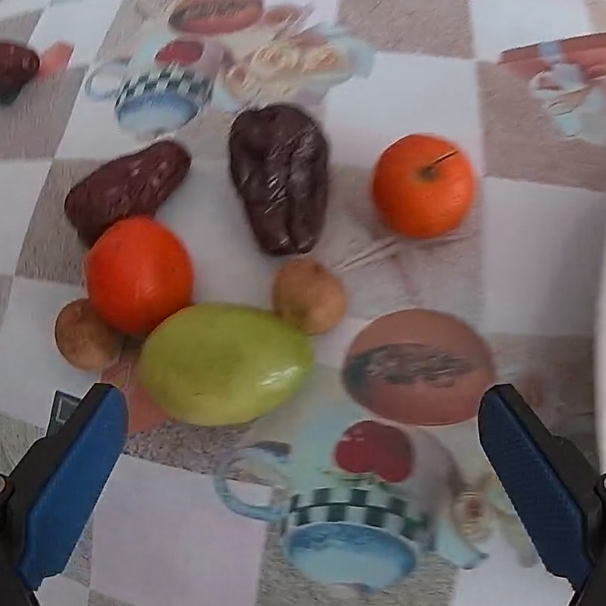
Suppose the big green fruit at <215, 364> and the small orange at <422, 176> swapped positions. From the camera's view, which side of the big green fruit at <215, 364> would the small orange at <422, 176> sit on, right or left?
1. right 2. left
2.
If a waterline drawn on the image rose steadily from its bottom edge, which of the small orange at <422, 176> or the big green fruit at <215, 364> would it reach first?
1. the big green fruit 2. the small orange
1.
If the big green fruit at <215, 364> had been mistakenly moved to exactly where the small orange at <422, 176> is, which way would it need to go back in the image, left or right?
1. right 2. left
2.
